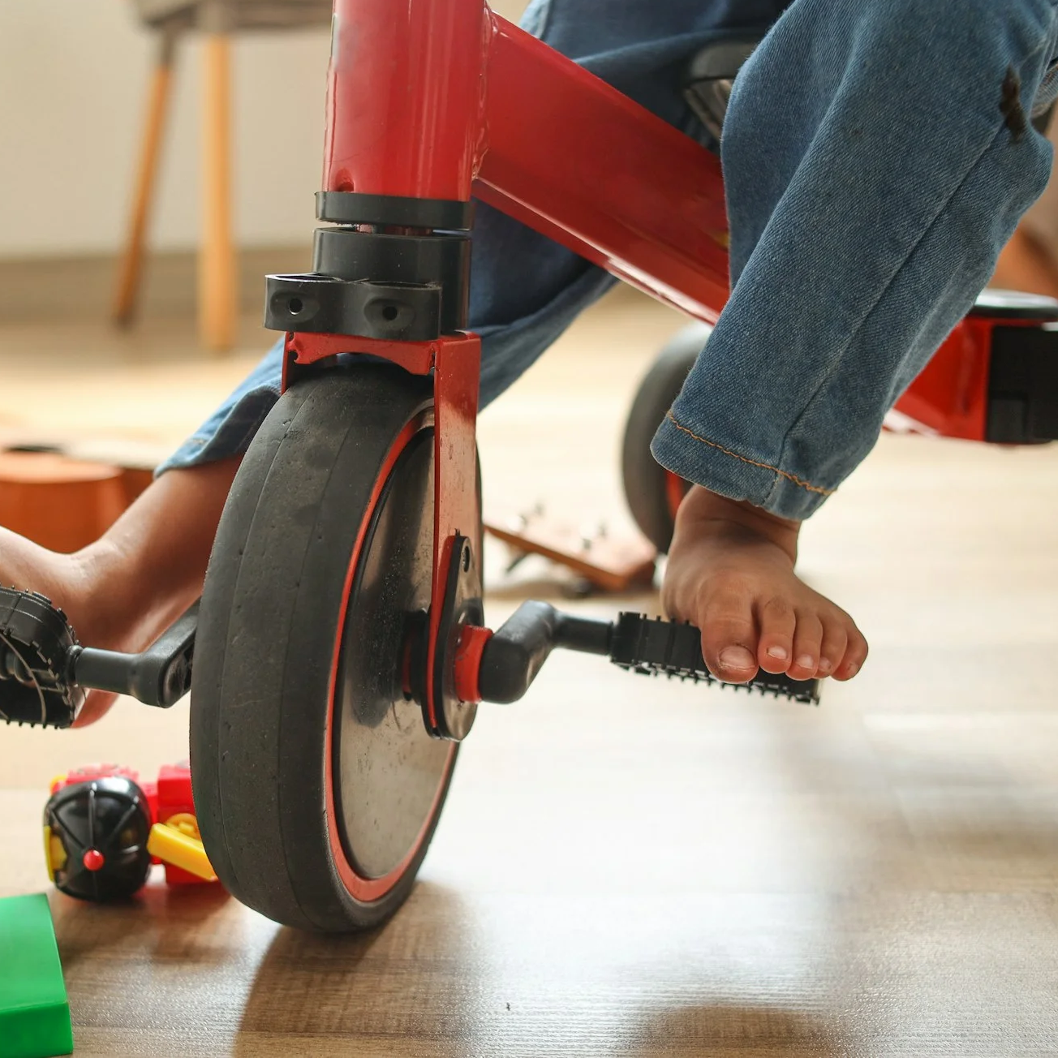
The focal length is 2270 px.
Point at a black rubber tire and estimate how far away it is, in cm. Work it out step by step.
Location: (303, 647)
Edges: (284, 920), (337, 370)
Apparent size = √((337 − 284)² + (920 − 370)²) = 553 px
Actual size ≈ 20.6 cm
Depth = focal length × actual size / apparent size = 2270 × 20.6 / 553 = 84.6 cm
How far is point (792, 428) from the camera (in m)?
0.919
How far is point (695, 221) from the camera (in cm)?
105.3
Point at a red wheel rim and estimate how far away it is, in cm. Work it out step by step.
Location: (333, 706)
Edges: (362, 901), (420, 414)
Apparent size = √((420 − 362)² + (901 − 414)²) = 490 px
Actual size ≈ 19.5 cm
Depth = focal length × actual size / apparent size = 2270 × 19.5 / 490 = 90.3 cm
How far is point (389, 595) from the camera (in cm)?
88.2
